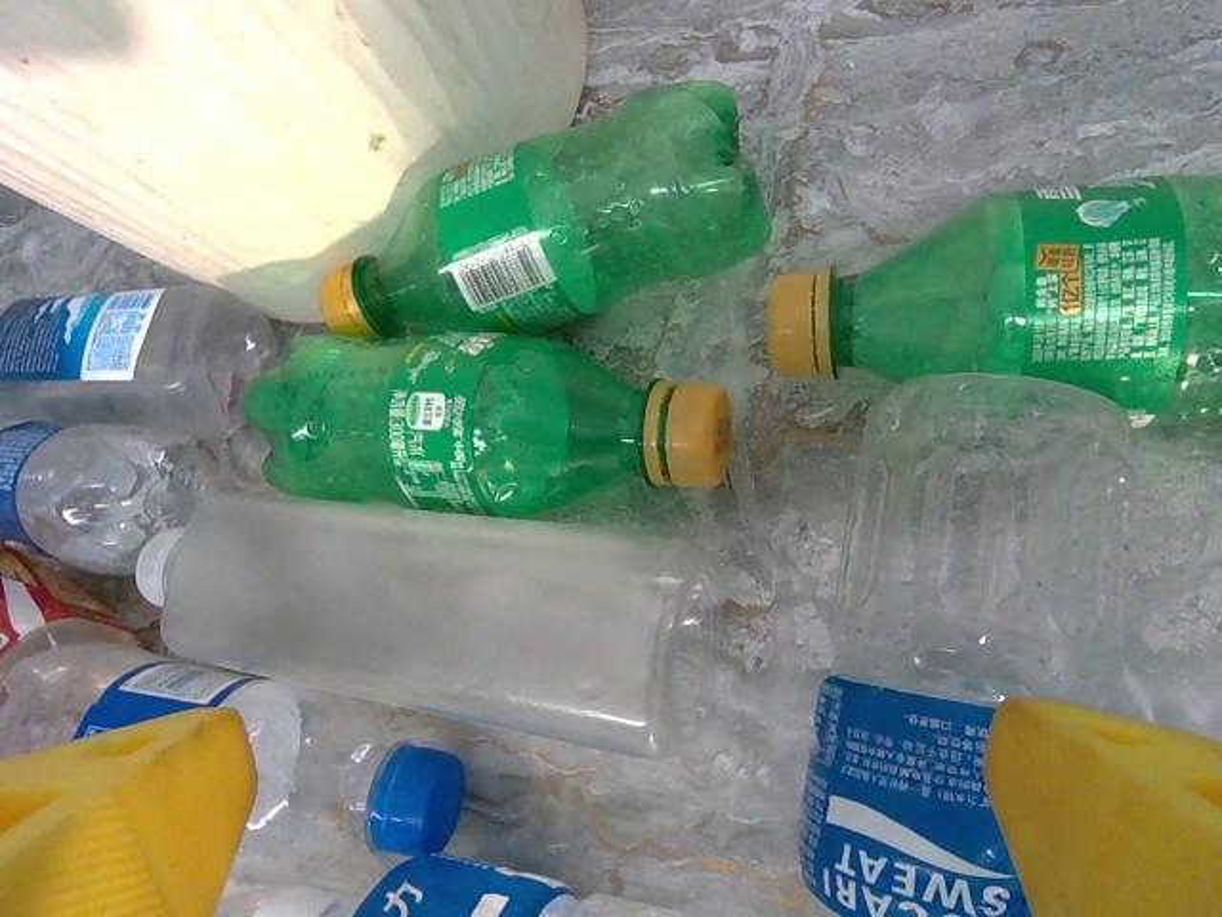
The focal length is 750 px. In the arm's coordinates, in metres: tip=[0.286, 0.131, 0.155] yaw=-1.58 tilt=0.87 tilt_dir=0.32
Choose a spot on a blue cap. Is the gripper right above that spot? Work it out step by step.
Blue cap: at (417, 791)
Going straight down, the gripper lands at: (796, 738)
Error right in the image ≈ -0.105 m
Error up in the image ≈ -0.013 m
Image right, in the arm's axes = (cos(yaw), sin(yaw)) = (cos(-1.58), sin(-1.58)) = (-0.009, -1.000)
Image up, in the arm's axes = (-sin(yaw), cos(yaw)) = (1.000, -0.009)
Move = error right × image right + error up × image up = -0.105 × (-0.009, -1.000) + (-0.013) × (1.000, -0.009) = (-0.012, 0.105) m
Goal = tip + move = (0.286, 0.131) + (-0.012, 0.105) = (0.274, 0.236) m
Length of the move = √((-0.012)² + 0.105²) = 0.106 m
Lined up (within 0.02 m)? 0.106 ≥ 0.02, so no
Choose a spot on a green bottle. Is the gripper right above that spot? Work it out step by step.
Green bottle: at (537, 234)
Going straight down, the gripper lands at: (796, 738)
Error right in the image ≈ -0.053 m
Error up in the image ≈ 0.147 m
Image right, in the arm's axes = (cos(yaw), sin(yaw)) = (cos(-1.58), sin(-1.58)) = (-0.009, -1.000)
Image up, in the arm's axes = (-sin(yaw), cos(yaw)) = (1.000, -0.009)
Move = error right × image right + error up × image up = -0.053 × (-0.009, -1.000) + 0.147 × (1.000, -0.009) = (0.147, 0.052) m
Goal = tip + move = (0.286, 0.131) + (0.147, 0.052) = (0.433, 0.183) m
Length of the move = √(0.147² + 0.052²) = 0.156 m
Lined up (within 0.02 m)? 0.156 ≥ 0.02, so no
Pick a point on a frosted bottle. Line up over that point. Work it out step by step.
Frosted bottle: at (545, 629)
Going straight down, the gripper lands at: (796, 738)
Error right in the image ≈ -0.051 m
Error up in the image ≈ 0.028 m
Image right, in the arm's axes = (cos(yaw), sin(yaw)) = (cos(-1.58), sin(-1.58)) = (-0.009, -1.000)
Image up, in the arm's axes = (-sin(yaw), cos(yaw)) = (1.000, -0.009)
Move = error right × image right + error up × image up = -0.051 × (-0.009, -1.000) + 0.028 × (1.000, -0.009) = (0.028, 0.051) m
Goal = tip + move = (0.286, 0.131) + (0.028, 0.051) = (0.314, 0.182) m
Length of the move = √(0.028² + 0.051²) = 0.058 m
Lined up before the move (within 0.02 m)? 0.058 ≥ 0.02, so no
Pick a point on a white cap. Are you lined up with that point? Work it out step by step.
White cap: at (155, 554)
Going straight down, the gripper lands at: (796, 738)
Error right in the image ≈ -0.208 m
Error up in the image ≈ 0.064 m
Image right, in the arm's axes = (cos(yaw), sin(yaw)) = (cos(-1.58), sin(-1.58)) = (-0.009, -1.000)
Image up, in the arm's axes = (-sin(yaw), cos(yaw)) = (1.000, -0.009)
Move = error right × image right + error up × image up = -0.208 × (-0.009, -1.000) + 0.064 × (1.000, -0.009) = (0.066, 0.207) m
Goal = tip + move = (0.286, 0.131) + (0.066, 0.207) = (0.352, 0.338) m
Length of the move = √(0.066² + 0.207²) = 0.217 m
Lined up (within 0.02 m)? 0.217 ≥ 0.02, so no
